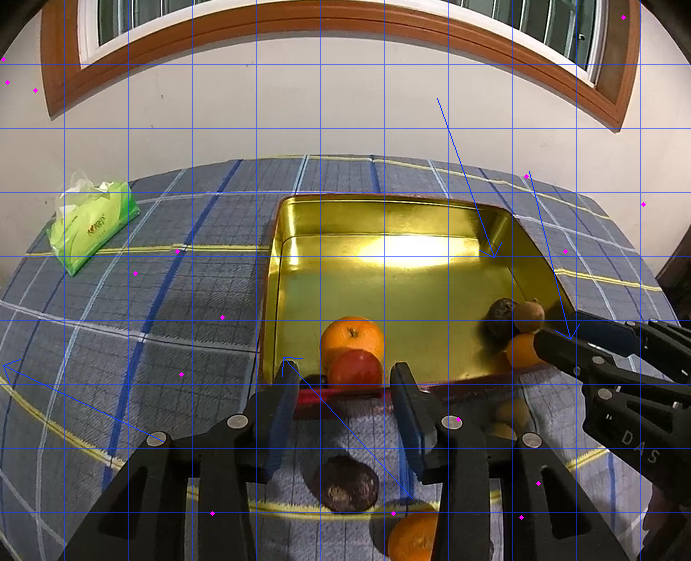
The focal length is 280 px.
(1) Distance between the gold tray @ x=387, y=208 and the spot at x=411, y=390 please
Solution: ~20 centimeters
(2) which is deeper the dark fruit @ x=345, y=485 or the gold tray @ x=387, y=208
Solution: The gold tray
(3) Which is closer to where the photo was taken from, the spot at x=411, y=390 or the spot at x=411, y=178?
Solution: The spot at x=411, y=390
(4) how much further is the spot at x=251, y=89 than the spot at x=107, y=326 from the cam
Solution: ~23 centimeters
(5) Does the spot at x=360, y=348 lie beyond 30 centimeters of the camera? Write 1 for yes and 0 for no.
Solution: 0
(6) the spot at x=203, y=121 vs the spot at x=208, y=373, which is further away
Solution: The spot at x=203, y=121
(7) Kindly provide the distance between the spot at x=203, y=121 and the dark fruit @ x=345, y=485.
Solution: ~63 centimeters
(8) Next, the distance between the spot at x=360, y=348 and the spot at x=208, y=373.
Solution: ~11 centimeters
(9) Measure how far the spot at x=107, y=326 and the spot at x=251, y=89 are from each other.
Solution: ~48 centimeters
